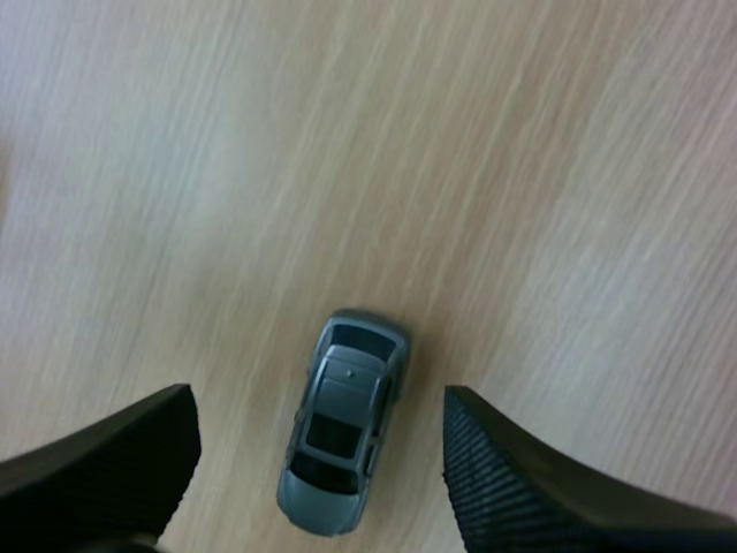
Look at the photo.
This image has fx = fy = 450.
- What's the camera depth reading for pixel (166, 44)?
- 0.134 metres
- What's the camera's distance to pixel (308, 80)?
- 0.131 metres
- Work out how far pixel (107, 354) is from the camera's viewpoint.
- 0.147 metres
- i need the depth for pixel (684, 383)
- 0.131 metres
